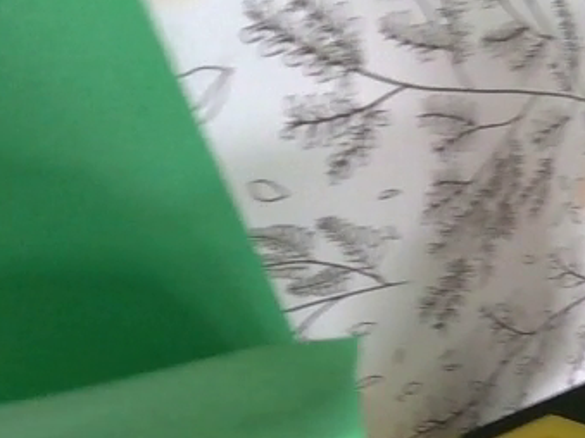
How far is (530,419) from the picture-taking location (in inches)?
5.28

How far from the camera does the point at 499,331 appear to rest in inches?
6.48

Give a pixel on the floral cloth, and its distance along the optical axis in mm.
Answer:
(523, 109), 158 mm

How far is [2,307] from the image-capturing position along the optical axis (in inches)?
3.56

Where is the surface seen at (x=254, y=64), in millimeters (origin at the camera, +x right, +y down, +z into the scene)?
(-6, -24, 109)

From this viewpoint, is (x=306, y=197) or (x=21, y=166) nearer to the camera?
(x=21, y=166)

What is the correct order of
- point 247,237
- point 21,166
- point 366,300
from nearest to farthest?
point 21,166 → point 247,237 → point 366,300

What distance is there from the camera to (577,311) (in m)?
0.190

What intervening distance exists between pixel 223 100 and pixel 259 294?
0.032 meters

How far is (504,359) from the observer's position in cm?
16.8

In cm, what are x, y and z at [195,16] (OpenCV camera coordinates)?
(-1.4, -2.9, 10.2)

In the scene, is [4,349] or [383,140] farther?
[383,140]

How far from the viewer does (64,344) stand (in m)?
0.095

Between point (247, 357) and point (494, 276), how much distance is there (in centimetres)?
7.3

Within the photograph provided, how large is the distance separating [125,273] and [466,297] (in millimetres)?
85

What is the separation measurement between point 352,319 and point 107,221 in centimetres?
5.4

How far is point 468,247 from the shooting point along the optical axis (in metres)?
0.151

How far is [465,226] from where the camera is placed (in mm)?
149
